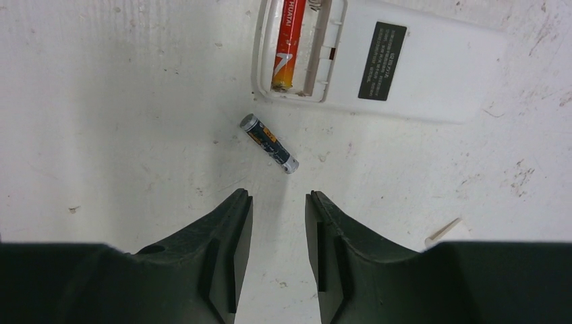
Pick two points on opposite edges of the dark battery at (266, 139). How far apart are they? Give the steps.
Real size ≈ 4.3 cm
Edges: (244, 117), (296, 169)
Size in the image = sqrt((296 - 244)^2 + (169 - 117)^2) = 74 px
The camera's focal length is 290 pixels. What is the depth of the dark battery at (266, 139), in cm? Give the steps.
Depth = focal length * real size / size in the image = 290 * 4.3 / 74 = 16.9 cm
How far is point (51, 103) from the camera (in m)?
0.14
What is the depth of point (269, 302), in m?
0.23
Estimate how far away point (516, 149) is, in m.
0.22
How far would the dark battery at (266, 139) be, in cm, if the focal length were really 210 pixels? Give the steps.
Depth = focal length * real size / size in the image = 210 * 4.3 / 74 = 12.2 cm
